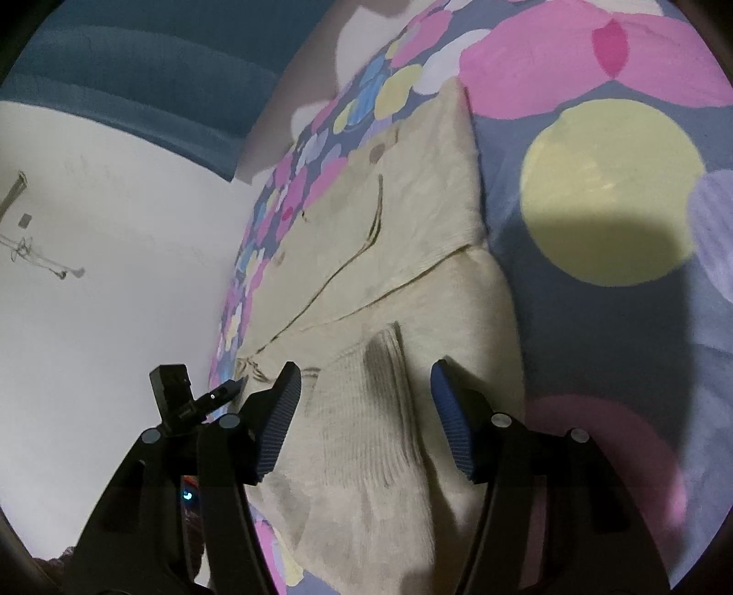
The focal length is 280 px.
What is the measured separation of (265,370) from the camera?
1.105 feet

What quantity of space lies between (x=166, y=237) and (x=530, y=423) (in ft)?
5.018

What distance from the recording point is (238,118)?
0.549m

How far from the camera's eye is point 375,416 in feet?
0.446

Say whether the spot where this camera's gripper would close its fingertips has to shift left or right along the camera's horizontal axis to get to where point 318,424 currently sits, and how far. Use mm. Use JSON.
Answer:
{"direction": "left", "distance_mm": 34}

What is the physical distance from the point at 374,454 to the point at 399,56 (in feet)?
1.695

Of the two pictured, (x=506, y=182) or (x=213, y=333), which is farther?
(x=213, y=333)

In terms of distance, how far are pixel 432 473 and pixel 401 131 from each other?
26.8 centimetres

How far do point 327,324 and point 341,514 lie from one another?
14.7 centimetres

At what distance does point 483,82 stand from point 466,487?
0.259m

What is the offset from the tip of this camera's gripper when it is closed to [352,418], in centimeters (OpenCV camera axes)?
(-0.9, 3.5, 2.1)

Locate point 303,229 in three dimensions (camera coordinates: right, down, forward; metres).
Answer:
(-0.090, -0.092, 0.390)

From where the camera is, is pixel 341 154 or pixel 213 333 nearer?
pixel 341 154

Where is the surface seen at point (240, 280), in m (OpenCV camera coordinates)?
(-0.378, -0.041, 0.786)

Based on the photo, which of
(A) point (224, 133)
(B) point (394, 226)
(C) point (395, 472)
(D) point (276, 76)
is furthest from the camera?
(A) point (224, 133)

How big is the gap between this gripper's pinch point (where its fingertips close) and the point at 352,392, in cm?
3.8

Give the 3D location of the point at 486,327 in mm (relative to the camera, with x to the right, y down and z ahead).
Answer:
(49, 13, 106)

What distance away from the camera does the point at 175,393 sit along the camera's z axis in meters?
0.352

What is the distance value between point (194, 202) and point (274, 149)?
1.492 feet

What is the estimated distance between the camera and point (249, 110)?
1.767 ft

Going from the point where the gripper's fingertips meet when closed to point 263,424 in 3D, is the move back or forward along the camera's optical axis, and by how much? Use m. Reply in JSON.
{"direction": "back", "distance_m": 0.053}

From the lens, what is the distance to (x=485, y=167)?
5.60 inches

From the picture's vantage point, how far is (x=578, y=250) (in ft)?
0.282

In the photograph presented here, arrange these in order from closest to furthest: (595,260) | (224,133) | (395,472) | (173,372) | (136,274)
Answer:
(595,260), (395,472), (173,372), (224,133), (136,274)

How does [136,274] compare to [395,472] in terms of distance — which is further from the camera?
[136,274]

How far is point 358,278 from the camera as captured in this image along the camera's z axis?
0.685 ft

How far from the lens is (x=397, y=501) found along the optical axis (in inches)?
3.98
